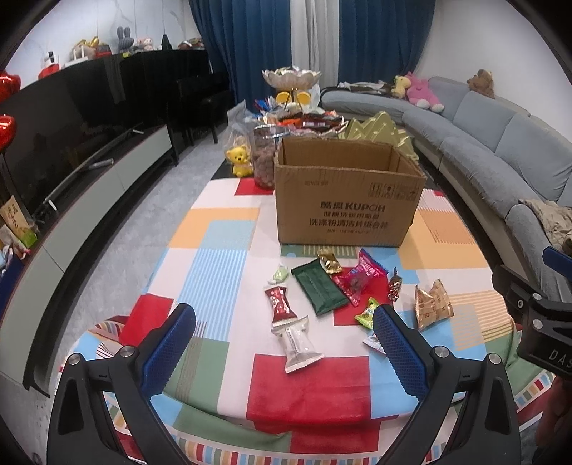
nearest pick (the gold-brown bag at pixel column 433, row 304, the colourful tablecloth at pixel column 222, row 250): gold-brown bag
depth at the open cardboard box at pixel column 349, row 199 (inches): 12.2
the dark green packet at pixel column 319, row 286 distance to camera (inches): 12.6
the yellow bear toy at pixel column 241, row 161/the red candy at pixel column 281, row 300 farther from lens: yellow bear toy
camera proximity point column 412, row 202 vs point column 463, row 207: point column 412, row 202
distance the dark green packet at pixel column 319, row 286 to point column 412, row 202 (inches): 7.8
